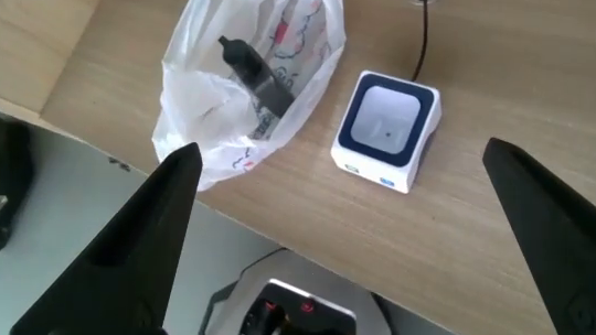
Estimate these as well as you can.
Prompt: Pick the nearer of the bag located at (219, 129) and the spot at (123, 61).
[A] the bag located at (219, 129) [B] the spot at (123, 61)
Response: A

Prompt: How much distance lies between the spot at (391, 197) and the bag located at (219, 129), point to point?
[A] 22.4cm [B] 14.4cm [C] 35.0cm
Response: A

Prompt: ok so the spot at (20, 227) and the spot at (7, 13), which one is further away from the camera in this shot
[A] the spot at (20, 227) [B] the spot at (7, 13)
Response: A

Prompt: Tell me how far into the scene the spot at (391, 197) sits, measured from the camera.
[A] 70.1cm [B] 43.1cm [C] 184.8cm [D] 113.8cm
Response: B

